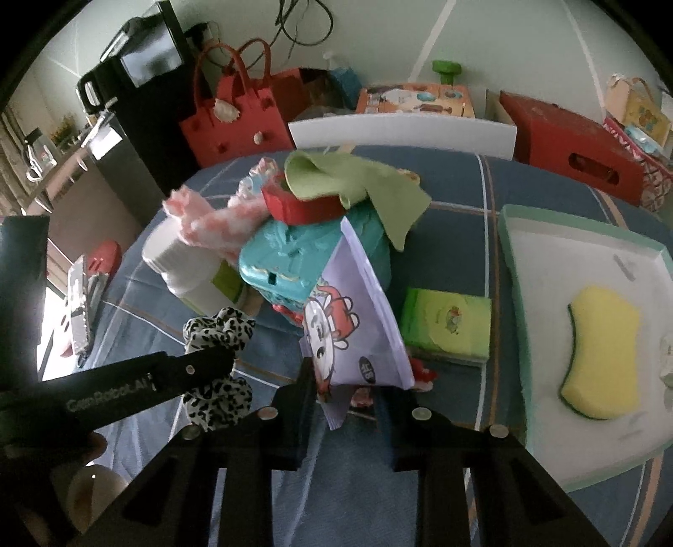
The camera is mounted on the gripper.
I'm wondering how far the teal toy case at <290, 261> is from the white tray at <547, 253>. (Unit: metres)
0.228 m.
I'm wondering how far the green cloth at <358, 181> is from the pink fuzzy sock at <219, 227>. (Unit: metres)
0.089 m.
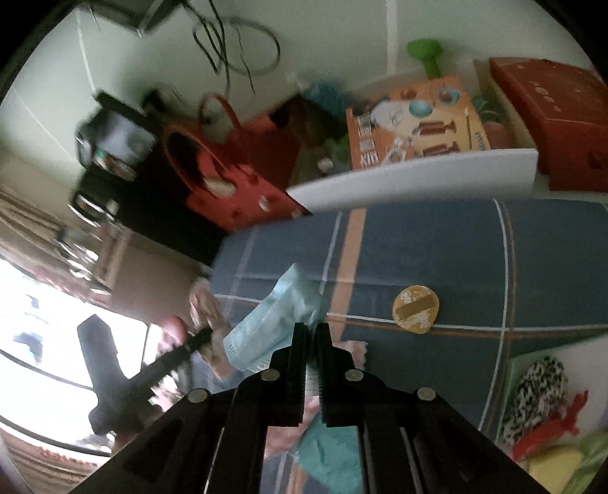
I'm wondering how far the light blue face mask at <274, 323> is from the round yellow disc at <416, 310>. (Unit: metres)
0.159 m.
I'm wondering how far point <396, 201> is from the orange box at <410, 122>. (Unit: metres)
0.138 m.
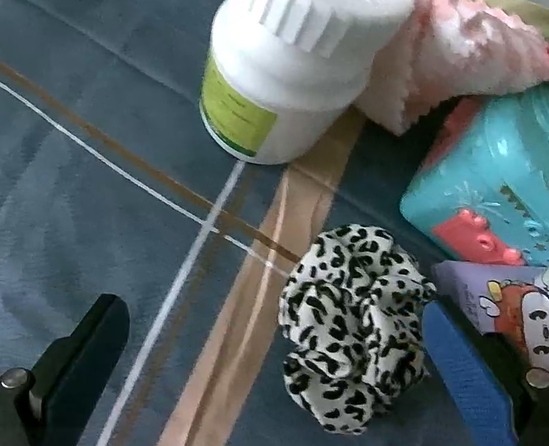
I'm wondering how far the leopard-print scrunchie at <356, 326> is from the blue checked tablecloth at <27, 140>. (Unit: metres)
0.157 m.
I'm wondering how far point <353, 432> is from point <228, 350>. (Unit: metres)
0.060 m.
